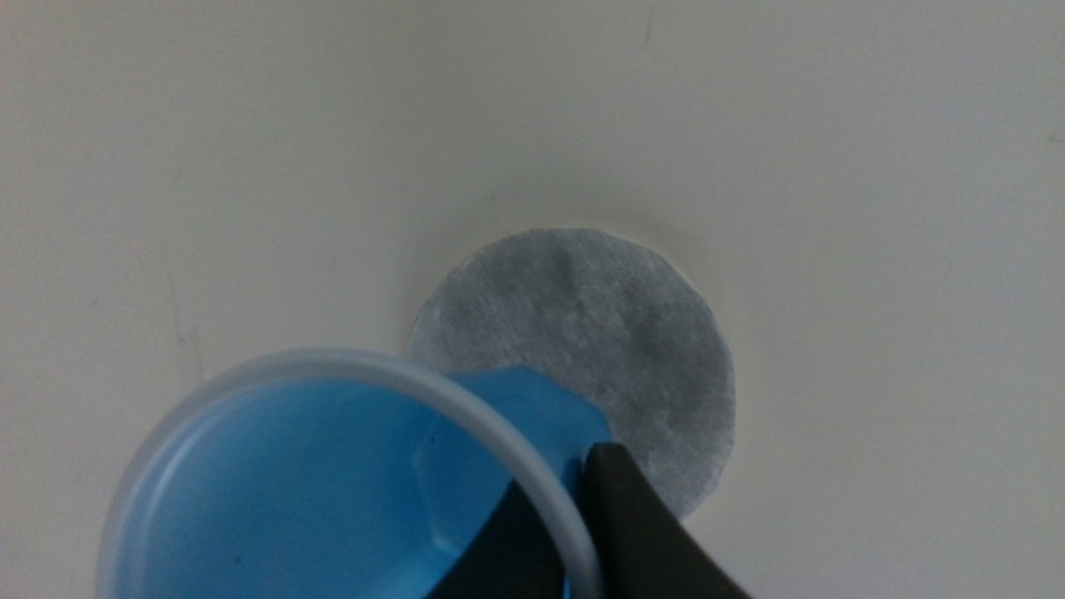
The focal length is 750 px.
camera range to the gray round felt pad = 18.8 centimeters.
